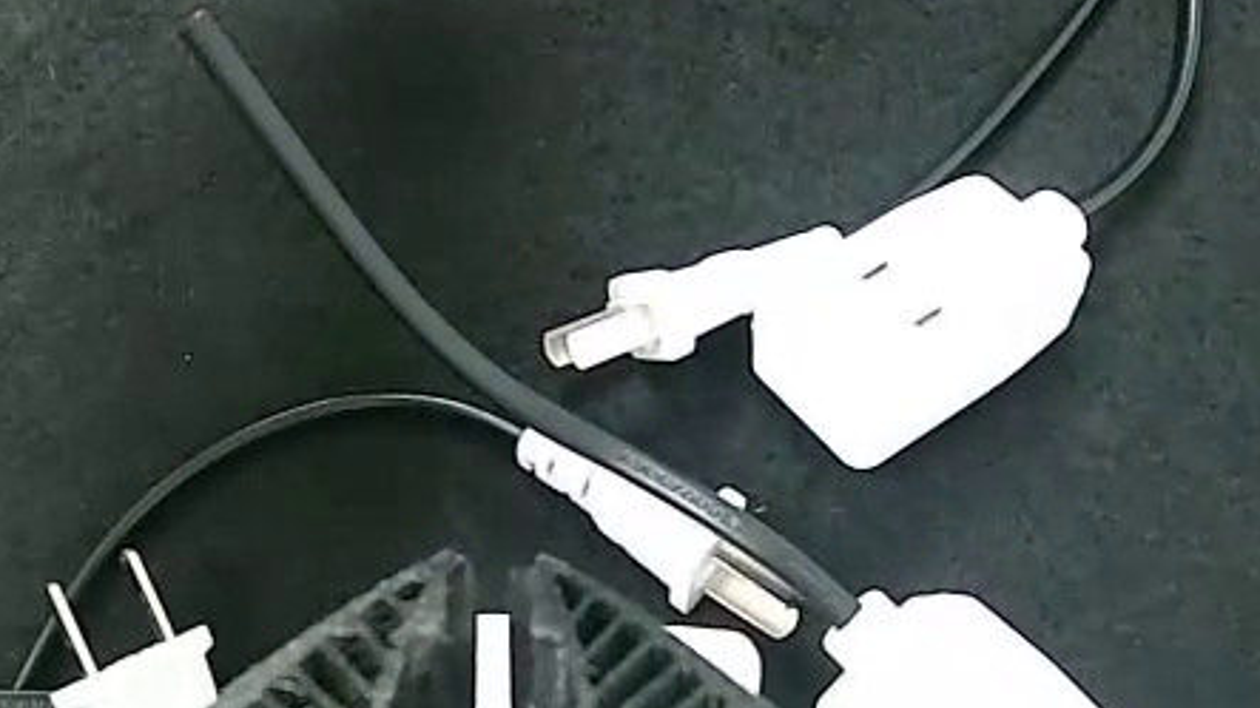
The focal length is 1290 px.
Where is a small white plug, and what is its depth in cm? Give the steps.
Position in the image: (672, 544)
Opposite edges: (542, 435), (763, 633)
Apparent span = √((763 - 542)² + (633 - 435)²) = 297 px
Real span ≈ 4.7 cm
Distance = focal length · real span / apparent span = 1290 · 4.7 / 297 = 20.4 cm
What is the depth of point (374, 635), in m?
0.119
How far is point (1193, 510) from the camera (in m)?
0.213
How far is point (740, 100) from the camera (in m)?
0.236
